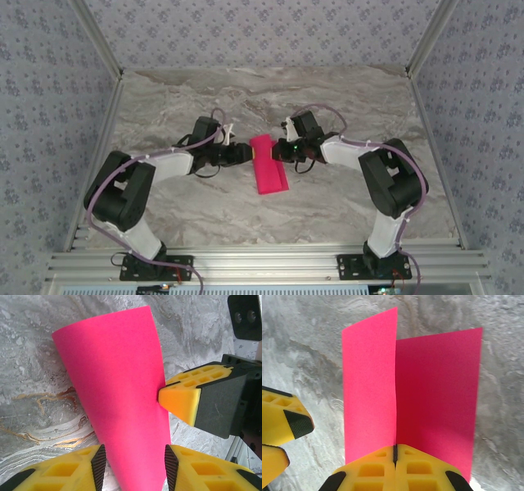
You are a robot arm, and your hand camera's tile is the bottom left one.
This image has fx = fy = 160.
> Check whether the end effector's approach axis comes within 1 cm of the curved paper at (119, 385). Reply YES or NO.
NO
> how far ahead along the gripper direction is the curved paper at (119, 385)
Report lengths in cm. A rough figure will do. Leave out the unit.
4
